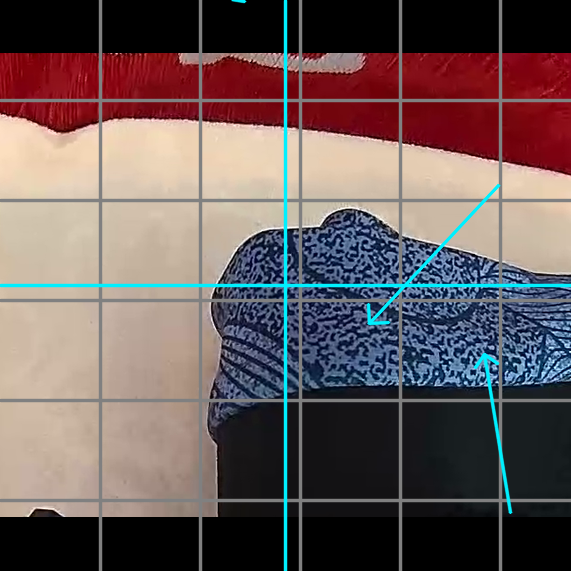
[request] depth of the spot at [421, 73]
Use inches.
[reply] 7.7 inches
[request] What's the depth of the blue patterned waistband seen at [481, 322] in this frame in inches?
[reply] 4.8 inches
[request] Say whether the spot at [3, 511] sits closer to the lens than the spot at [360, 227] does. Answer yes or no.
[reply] no
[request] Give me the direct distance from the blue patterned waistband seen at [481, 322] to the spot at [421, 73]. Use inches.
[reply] 4.7 inches
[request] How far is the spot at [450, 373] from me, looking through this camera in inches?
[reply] 4.5 inches
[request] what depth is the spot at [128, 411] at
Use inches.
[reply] 6.7 inches
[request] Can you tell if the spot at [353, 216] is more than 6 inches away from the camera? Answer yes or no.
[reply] no
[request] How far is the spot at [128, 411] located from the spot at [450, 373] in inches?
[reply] 4.3 inches
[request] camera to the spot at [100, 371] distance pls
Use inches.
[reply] 6.9 inches
